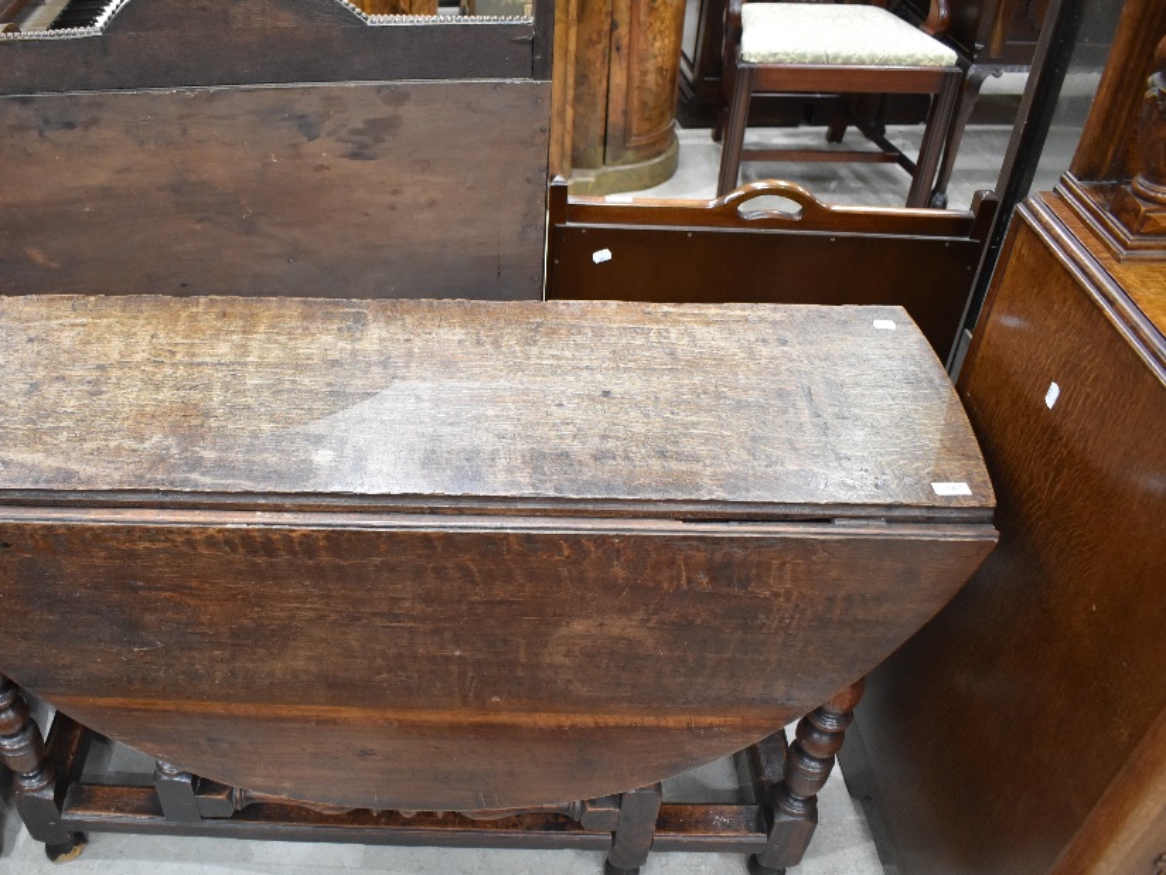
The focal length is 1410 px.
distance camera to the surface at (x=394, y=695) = 1.61 m
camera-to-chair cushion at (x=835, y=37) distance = 3.01 m
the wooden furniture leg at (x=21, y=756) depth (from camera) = 1.80 m
